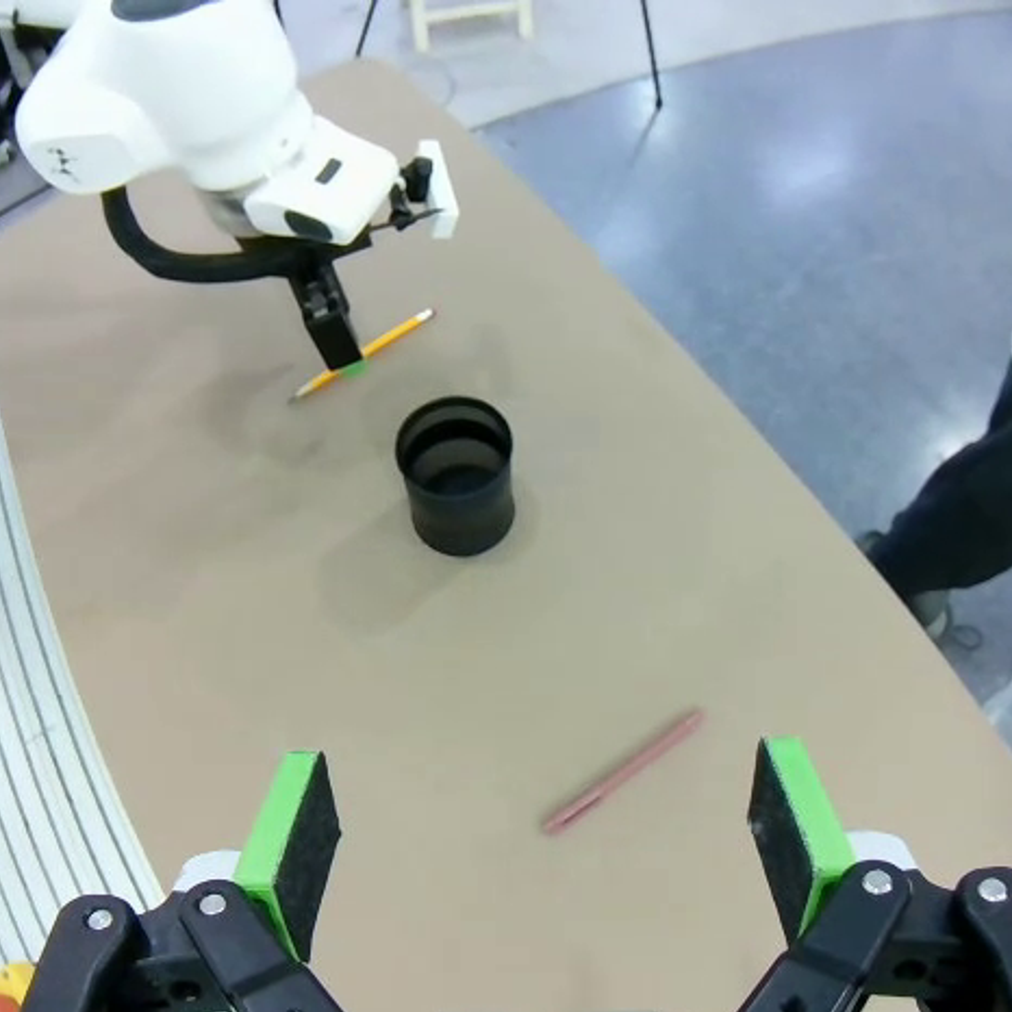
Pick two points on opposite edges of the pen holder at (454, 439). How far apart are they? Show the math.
Real span ≈ 11.8 cm
Edge pixels: (452, 398), (457, 554)
Span in the image = √((457 - 452)² + (554 - 398)²) = 156 px
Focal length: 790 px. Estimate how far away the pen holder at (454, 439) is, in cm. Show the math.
Distance = focal length · real span / span in the image = 790 · 11.8 / 156 = 59.8 cm
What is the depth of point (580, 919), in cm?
49.5
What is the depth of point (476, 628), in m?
0.585
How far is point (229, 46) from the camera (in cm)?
32.7
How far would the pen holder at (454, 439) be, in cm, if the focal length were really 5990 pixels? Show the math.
Distance = focal length · real span / span in the image = 5990 · 11.8 / 156 = 453.1 cm
